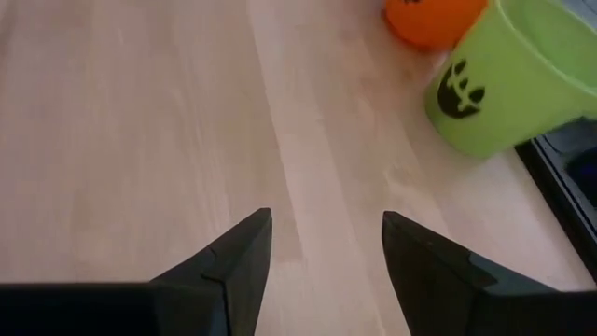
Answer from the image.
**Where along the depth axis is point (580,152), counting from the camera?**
359mm

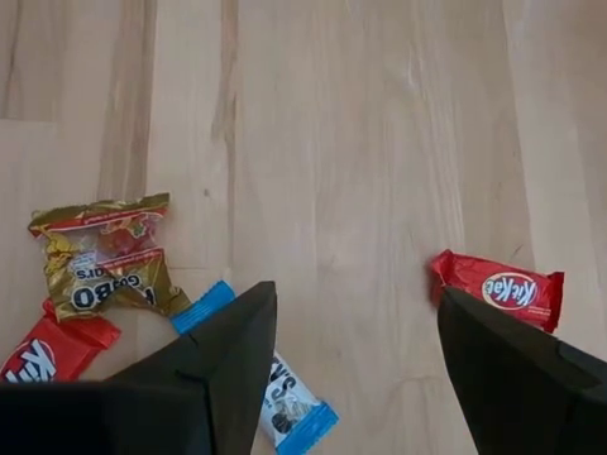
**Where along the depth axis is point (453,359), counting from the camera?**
93mm

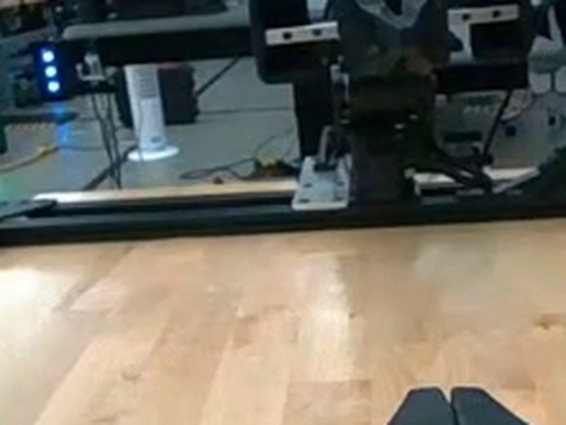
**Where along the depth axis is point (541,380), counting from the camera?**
459mm

